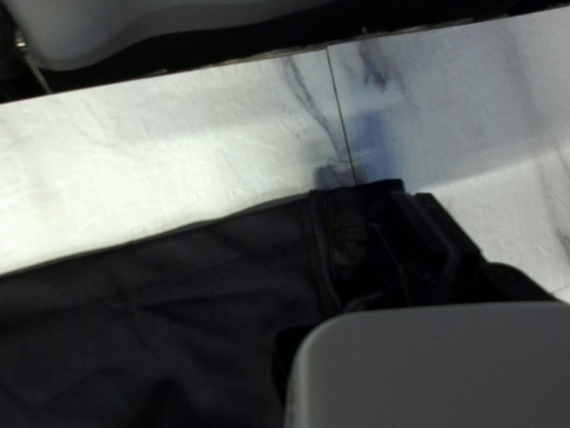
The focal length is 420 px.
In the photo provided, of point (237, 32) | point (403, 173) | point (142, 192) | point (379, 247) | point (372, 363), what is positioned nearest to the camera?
point (372, 363)

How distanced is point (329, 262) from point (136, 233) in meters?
0.087

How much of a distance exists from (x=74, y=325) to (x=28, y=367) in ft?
0.075

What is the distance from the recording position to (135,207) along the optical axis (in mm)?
169

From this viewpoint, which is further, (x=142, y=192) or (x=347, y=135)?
(x=347, y=135)

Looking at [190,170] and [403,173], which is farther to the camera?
[403,173]

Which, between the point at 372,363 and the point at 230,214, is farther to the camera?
the point at 230,214

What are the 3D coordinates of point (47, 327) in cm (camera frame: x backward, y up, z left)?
(-15.5, -4.5, 9.3)

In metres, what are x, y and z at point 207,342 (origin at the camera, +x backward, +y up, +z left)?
(-0.178, -0.056, 0.034)

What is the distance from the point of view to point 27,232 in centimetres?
15.4

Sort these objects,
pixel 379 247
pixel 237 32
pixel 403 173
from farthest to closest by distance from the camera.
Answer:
pixel 403 173 → pixel 237 32 → pixel 379 247

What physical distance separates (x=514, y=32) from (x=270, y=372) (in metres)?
0.219

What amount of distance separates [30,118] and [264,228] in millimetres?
104

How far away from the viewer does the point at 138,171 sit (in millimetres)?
169

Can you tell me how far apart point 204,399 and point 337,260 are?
8.5 cm

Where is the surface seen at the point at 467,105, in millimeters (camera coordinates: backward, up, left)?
(-229, 56, -94)

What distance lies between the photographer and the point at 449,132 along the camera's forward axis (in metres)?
0.225

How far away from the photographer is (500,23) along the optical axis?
23.5 centimetres

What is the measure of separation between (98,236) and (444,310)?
13.4 centimetres

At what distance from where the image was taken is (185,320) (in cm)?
17.4

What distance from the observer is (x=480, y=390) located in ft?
0.216

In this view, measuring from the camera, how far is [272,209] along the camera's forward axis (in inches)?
7.37

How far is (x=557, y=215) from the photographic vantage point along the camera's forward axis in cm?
25.4
